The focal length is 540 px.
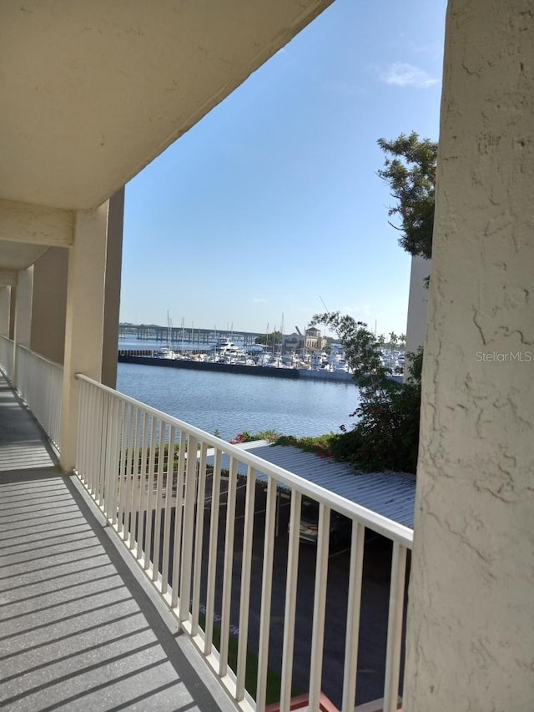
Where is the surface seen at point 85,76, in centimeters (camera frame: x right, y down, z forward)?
(-77, -119, 231)

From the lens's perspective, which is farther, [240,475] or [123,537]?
[240,475]

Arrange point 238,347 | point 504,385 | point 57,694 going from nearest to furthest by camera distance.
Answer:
point 504,385
point 57,694
point 238,347

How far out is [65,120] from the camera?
282cm

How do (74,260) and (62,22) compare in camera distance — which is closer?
(62,22)

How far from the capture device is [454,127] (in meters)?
0.90

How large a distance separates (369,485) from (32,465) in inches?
310

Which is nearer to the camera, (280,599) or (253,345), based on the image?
(280,599)

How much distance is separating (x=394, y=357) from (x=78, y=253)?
52.7 feet

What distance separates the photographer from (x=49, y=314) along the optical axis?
39.5 ft

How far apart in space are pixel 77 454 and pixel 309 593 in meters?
5.53

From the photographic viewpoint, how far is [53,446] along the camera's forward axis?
5.61 meters

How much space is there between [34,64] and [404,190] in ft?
46.0

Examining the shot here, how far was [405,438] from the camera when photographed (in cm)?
1305

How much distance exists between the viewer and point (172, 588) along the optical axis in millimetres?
2346

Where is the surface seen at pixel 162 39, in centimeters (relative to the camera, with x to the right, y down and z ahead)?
(-39, -117, 201)

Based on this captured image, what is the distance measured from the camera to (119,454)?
3.30m

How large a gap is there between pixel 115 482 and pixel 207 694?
1682 millimetres

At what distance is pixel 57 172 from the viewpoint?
12.3 ft

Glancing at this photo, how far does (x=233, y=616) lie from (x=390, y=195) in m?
12.2

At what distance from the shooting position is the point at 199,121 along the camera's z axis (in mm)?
2781

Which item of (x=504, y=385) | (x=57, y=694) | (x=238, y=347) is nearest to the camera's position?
(x=504, y=385)

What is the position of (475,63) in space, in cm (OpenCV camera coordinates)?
(33, -47, 86)
